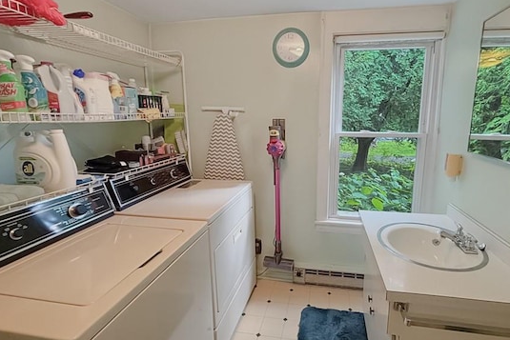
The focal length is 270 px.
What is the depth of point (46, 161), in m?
1.136
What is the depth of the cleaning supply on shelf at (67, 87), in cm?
124.3
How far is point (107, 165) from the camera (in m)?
1.531
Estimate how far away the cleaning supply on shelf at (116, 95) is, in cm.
148.7
